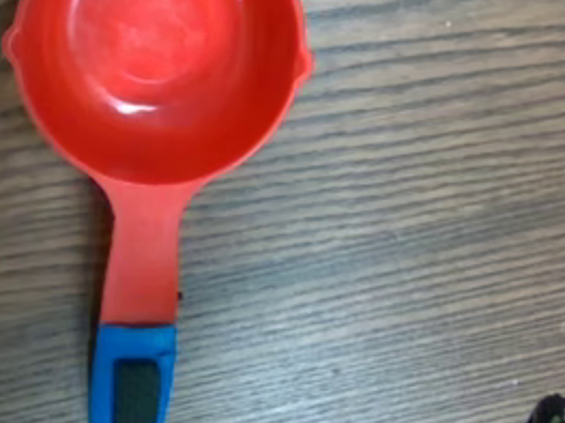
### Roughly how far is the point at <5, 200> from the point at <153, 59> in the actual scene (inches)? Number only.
2.2

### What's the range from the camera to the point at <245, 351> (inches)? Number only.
8.4

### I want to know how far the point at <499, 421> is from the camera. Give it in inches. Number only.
9.7

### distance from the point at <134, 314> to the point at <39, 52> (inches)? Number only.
2.8

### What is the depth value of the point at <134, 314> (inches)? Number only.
7.1

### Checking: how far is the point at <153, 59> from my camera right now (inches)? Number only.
6.8

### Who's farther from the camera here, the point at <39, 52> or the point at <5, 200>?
point at <5, 200>

